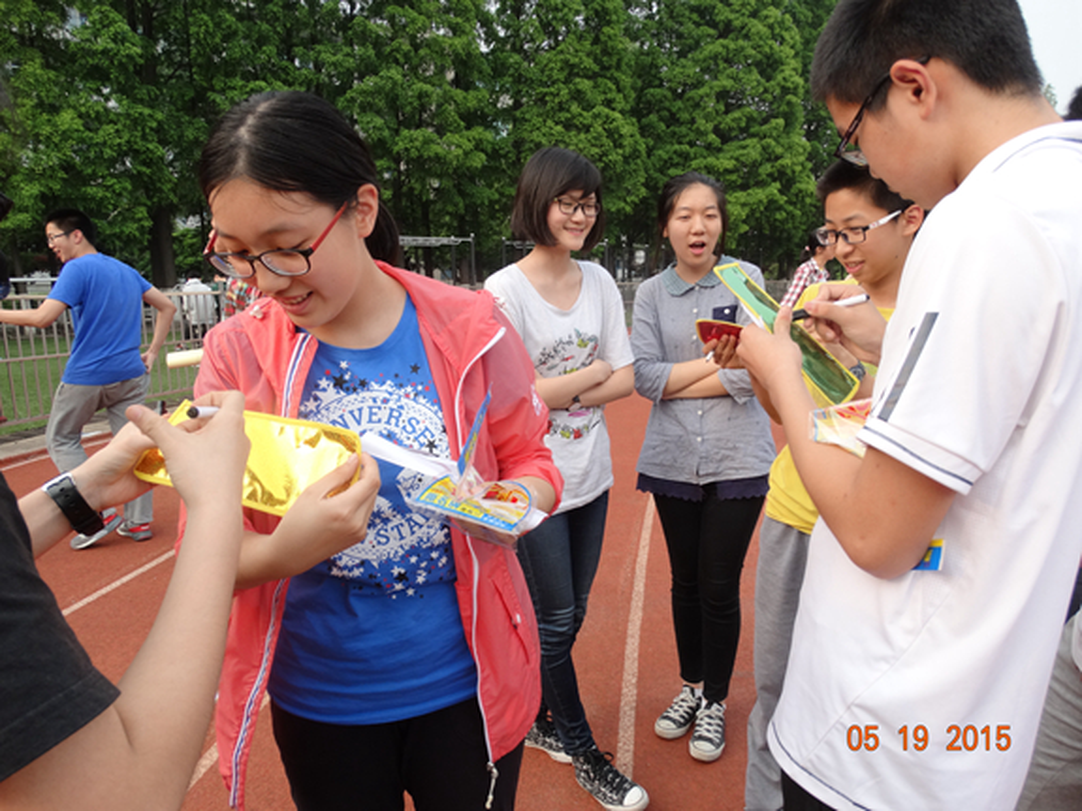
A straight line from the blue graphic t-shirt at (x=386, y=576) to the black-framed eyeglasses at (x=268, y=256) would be 16.2 inches long.
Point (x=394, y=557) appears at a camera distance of 42.2 inches.
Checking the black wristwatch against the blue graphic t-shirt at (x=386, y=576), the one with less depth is the black wristwatch.
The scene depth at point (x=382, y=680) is 41.9 inches.
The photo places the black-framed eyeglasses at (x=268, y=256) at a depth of 39.5 inches.
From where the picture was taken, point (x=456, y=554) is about 42.6 inches away.
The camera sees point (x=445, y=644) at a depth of 42.7 inches.
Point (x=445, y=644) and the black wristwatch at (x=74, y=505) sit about 18.0 inches from each other.
